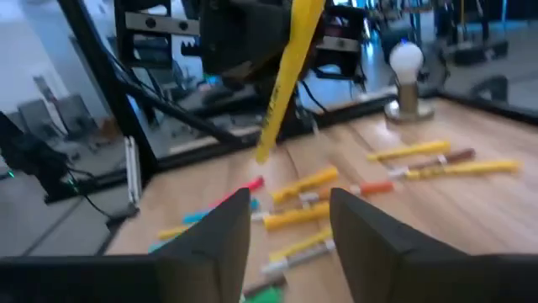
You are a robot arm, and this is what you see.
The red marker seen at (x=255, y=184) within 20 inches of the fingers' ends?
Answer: yes
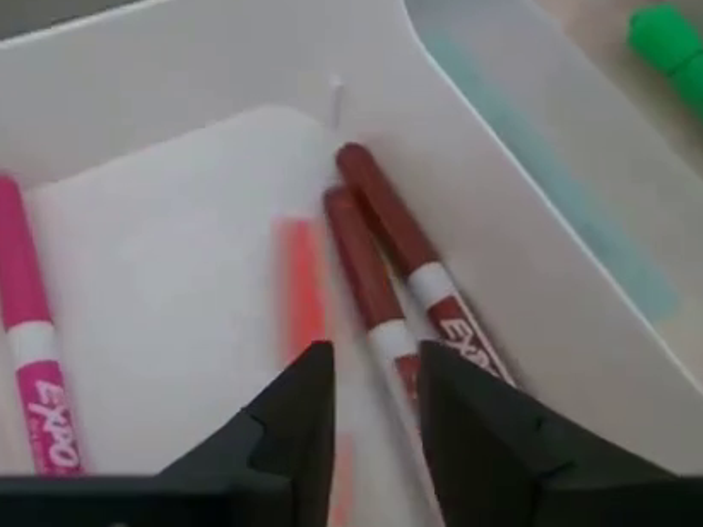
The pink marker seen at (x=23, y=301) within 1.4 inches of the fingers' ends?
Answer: no
